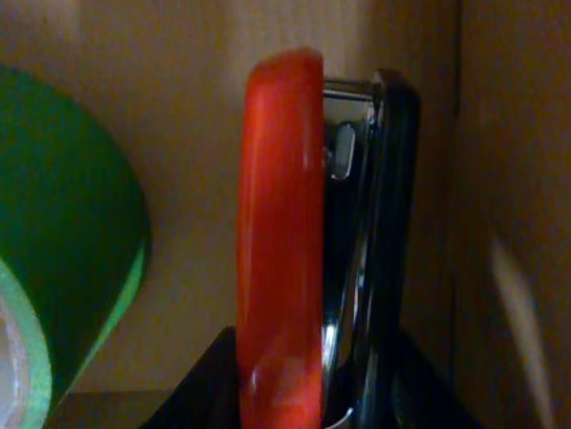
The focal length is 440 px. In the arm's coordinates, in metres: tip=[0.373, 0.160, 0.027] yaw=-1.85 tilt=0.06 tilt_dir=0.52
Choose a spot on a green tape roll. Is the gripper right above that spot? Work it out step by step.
Green tape roll: at (14, 178)
Where the gripper would land: (320, 267)
Gap right in the picture ≈ -0.057 m
Gap up in the picture ≈ 0.038 m
Picture right, in the arm's axes = (cos(yaw), sin(yaw)) = (cos(-1.85), sin(-1.85)) = (-0.276, -0.961)
Picture up, in the arm's axes = (-sin(yaw), cos(yaw)) = (0.961, -0.276)
Move = gap right · picture right + gap up · picture up = -0.057 · (-0.276, -0.961) + 0.038 · (0.961, -0.276) = (0.052, 0.044) m
Goal = tip + move = (0.373, 0.160) + (0.052, 0.044) = (0.425, 0.204) m
Length of the move = √(0.052² + 0.044²) = 0.068 m
Lined up (within 0.02 m)? 0.068 ≥ 0.02, so no
